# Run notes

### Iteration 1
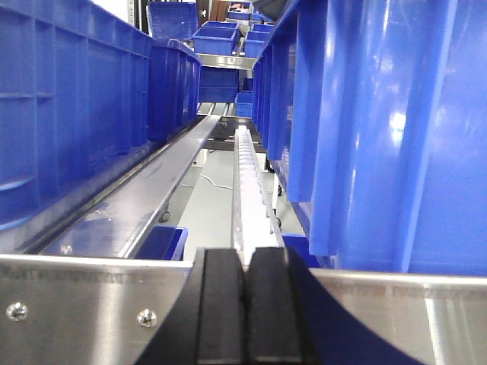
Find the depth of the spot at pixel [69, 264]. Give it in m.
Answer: 0.193 meters
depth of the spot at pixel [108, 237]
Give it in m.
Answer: 0.248 meters
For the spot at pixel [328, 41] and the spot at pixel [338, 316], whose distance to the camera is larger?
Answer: the spot at pixel [328, 41]
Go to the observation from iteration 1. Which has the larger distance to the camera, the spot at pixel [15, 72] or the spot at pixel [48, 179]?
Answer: the spot at pixel [48, 179]
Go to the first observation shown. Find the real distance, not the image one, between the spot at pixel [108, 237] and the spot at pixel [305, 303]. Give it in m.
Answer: 0.195 meters

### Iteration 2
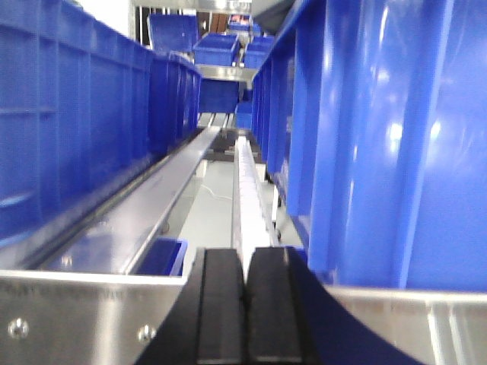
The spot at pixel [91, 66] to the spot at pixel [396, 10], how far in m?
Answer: 0.265 meters
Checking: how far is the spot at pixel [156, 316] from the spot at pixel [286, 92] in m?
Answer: 0.277 meters

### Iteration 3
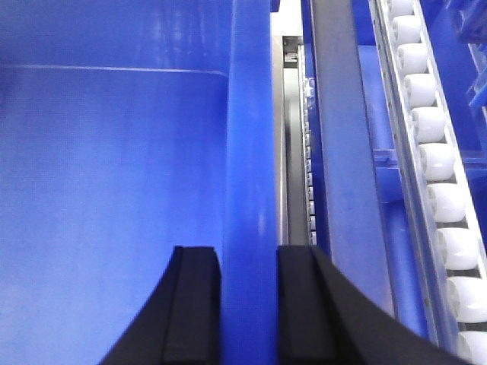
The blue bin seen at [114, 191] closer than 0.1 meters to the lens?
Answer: nope
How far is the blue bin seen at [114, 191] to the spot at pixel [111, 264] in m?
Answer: 0.053 meters
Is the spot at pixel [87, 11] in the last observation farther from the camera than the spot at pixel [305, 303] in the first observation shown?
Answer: yep
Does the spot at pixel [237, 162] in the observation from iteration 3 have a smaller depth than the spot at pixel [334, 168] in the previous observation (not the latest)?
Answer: yep
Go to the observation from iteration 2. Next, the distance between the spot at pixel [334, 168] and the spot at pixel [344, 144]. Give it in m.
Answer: 0.020 meters
